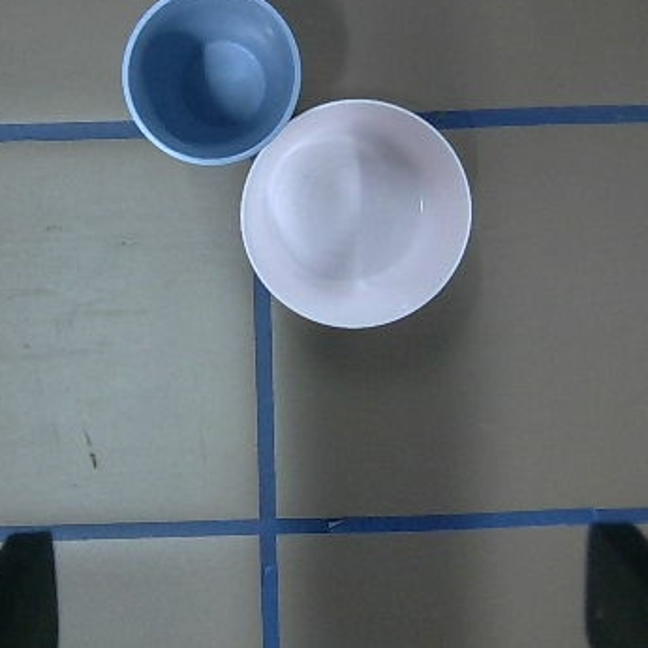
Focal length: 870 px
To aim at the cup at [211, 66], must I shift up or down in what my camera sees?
up
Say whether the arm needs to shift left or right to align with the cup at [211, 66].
left
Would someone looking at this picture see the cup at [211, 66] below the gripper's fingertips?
no
